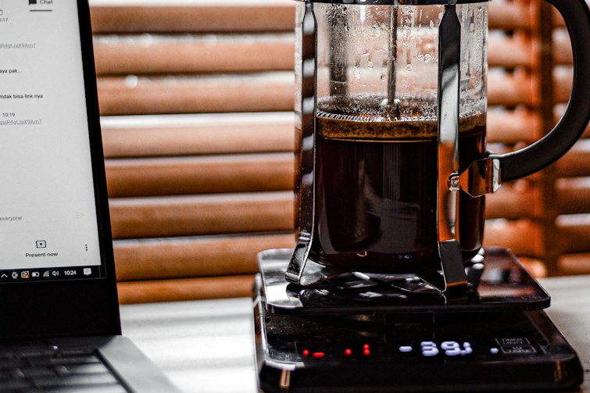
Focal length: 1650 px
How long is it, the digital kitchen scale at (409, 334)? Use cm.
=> 15.6
